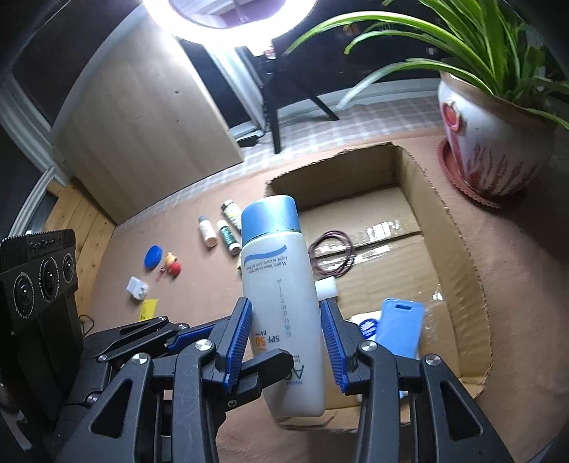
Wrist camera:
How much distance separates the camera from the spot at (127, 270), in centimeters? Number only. 42.5
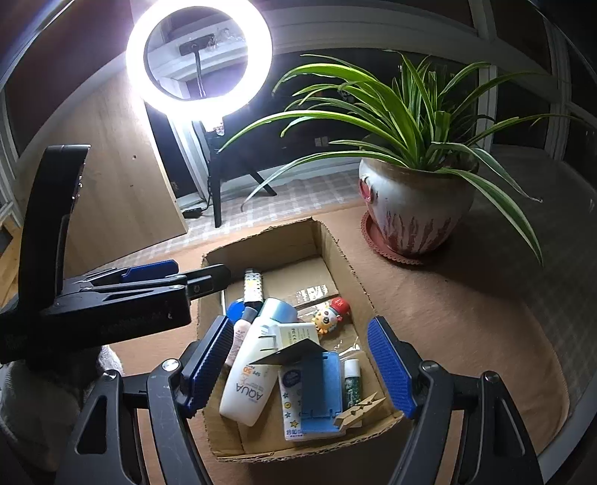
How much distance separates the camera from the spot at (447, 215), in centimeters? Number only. 21.1
